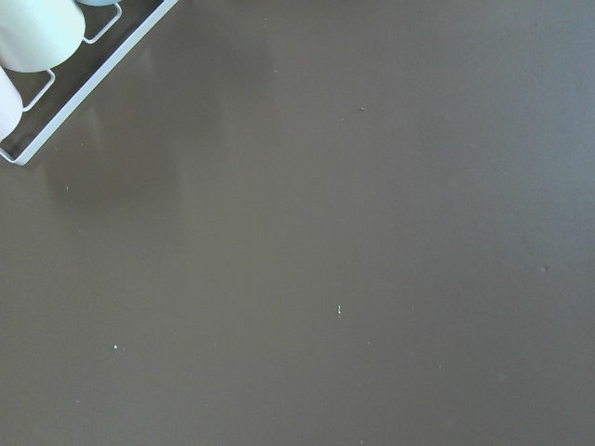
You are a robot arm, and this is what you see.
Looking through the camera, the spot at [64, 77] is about 401 mm away.
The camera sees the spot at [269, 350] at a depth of 400 mm.
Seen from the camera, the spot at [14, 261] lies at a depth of 394 mm.
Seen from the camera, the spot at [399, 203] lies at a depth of 412 mm.
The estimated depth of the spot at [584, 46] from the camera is 428 mm.
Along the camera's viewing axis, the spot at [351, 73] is 416 mm out.
